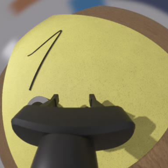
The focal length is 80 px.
Q: From the camera's point of view, is the spot at column 141, row 28 or the spot at column 103, row 33 farther away?
A: Checking the spot at column 103, row 33 against the spot at column 141, row 28, the farther from the camera turns out to be the spot at column 141, row 28.
Q: From the camera's point of view, is the spot at column 132, row 26 or the spot at column 110, row 87 farther away?
A: Checking the spot at column 110, row 87 against the spot at column 132, row 26, the farther from the camera turns out to be the spot at column 132, row 26.
Q: From the camera's point of view, is the spot at column 111, row 72 or the spot at column 58, row 41 farther away?
A: Checking the spot at column 58, row 41 against the spot at column 111, row 72, the farther from the camera turns out to be the spot at column 58, row 41.
